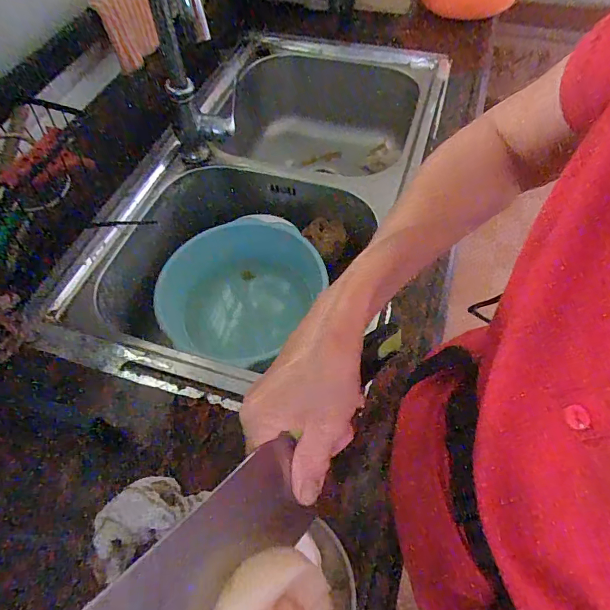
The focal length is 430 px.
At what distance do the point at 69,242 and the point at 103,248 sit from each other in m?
0.04

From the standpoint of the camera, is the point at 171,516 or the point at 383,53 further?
the point at 383,53

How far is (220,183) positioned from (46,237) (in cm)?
27.6

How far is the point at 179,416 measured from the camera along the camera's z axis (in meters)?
0.48

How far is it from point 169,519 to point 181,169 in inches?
20.66

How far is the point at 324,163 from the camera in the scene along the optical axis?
97.1 cm

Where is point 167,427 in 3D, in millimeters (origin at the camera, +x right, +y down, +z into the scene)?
(-150, 134, 472)

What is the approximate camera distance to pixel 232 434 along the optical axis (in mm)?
467

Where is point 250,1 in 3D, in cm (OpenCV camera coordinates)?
(-11.2, -62.7, 88.6)

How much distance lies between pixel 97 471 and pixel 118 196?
39.0 centimetres

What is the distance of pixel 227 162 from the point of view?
0.72 metres

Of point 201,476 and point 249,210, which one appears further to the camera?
point 249,210

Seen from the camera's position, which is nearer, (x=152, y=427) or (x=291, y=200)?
(x=152, y=427)

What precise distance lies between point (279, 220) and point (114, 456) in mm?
446

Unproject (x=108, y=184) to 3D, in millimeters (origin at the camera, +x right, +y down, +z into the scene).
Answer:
(-288, -177, 632)

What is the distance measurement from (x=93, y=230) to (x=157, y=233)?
0.09 m

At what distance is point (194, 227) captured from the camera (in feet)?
2.32

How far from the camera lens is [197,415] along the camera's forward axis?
18.90 inches

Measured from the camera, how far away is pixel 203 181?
717 mm

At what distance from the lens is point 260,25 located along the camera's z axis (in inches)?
39.01

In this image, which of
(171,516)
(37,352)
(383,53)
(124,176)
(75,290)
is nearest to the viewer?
(171,516)

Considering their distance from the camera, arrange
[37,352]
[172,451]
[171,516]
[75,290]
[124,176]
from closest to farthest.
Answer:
[171,516] → [172,451] → [37,352] → [75,290] → [124,176]

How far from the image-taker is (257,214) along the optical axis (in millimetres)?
735
